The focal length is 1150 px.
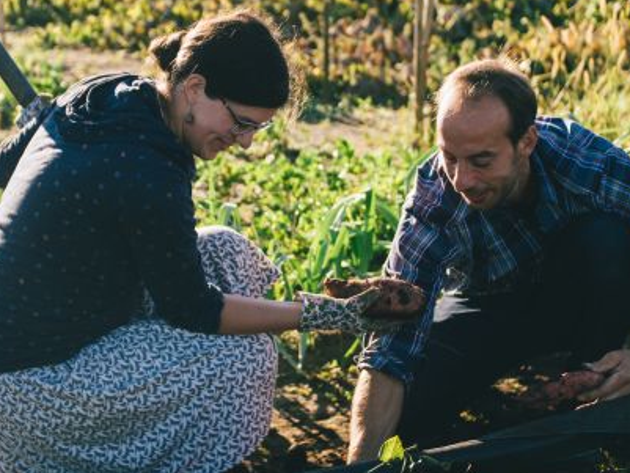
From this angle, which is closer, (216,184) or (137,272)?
(137,272)

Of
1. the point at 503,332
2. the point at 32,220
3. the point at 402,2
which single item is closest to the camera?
the point at 32,220

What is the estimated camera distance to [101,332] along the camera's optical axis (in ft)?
8.14

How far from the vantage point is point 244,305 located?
94.8 inches

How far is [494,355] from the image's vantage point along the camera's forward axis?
289 cm

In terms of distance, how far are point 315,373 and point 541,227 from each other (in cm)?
89

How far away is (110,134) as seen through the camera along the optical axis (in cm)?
230

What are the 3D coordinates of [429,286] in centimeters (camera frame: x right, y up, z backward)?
(27, -12, -269)

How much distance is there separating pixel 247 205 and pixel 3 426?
2.05 meters

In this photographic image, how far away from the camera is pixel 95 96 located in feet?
7.81

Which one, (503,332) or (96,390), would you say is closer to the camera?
(96,390)

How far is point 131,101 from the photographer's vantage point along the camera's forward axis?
2.34m

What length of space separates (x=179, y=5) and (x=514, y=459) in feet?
19.3

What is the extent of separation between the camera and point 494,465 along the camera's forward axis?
7.61 feet

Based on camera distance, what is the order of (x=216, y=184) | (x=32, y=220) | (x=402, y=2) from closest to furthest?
(x=32, y=220) → (x=216, y=184) → (x=402, y=2)

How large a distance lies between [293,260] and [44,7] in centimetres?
577

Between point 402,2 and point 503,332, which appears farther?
point 402,2

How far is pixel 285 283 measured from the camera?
11.0 feet

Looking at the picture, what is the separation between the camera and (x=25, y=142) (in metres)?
2.60

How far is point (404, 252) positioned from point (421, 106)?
195 cm

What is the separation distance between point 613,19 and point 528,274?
8.92ft

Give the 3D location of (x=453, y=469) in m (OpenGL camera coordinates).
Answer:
(0.28, -0.47, -2.30)

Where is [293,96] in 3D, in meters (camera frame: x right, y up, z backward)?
(-0.05, 0.31, -2.53)
